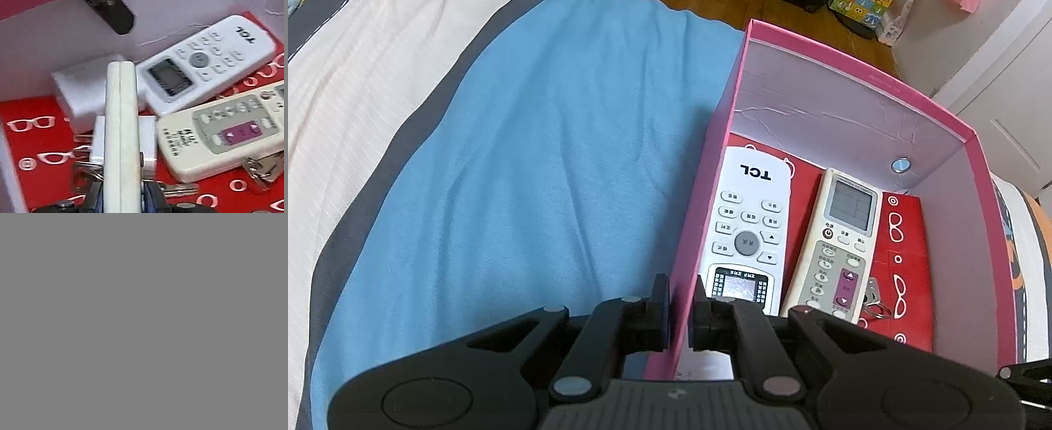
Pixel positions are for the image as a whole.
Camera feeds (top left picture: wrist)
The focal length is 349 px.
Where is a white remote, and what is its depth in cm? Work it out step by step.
Pixel: (122, 144)
Opposite edges: (103, 175), (141, 175)
Size in pixels = 141 - 103 = 38 px
Actual size ≈ 1.4 cm
Distance = focal length * actual size / size in pixels = 349 * 1.4 / 38 = 12.9 cm
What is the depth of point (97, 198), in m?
0.12
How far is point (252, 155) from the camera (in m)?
0.23
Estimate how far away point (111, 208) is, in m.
0.12
